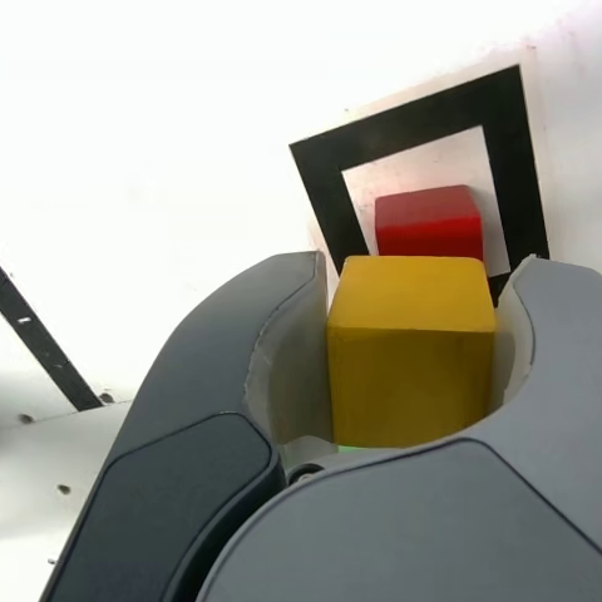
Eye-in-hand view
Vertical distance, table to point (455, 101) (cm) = 0.0
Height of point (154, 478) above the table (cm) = 17.2
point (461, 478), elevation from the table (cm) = 17.5
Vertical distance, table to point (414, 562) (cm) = 18.5
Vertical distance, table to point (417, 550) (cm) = 18.4
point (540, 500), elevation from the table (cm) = 17.8
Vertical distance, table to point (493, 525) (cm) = 18.1
